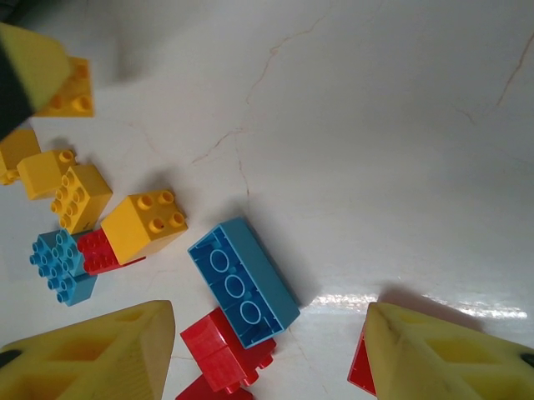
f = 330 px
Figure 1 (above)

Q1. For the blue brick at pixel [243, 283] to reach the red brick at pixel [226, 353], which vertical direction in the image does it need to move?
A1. down

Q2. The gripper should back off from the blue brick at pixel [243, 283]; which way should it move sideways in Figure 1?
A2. right

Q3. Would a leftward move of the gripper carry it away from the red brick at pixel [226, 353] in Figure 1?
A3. no

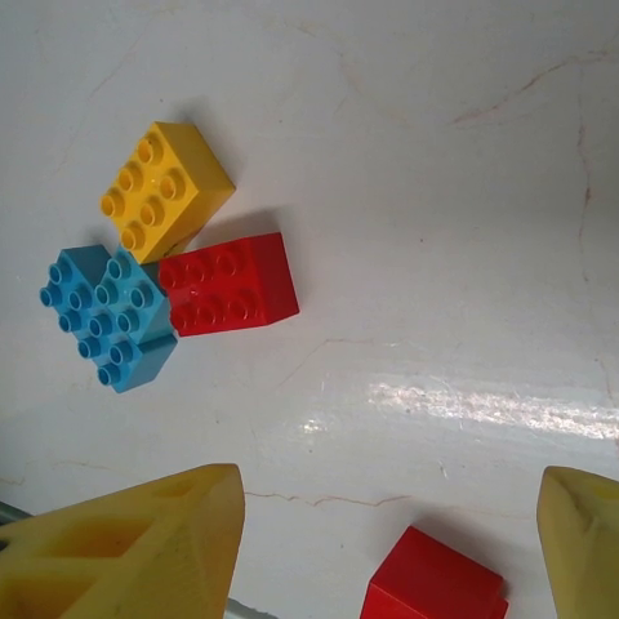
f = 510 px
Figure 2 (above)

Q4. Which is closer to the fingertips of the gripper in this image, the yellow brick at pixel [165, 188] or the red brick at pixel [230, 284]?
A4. red brick

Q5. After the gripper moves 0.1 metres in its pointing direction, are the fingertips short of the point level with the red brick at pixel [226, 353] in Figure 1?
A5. no

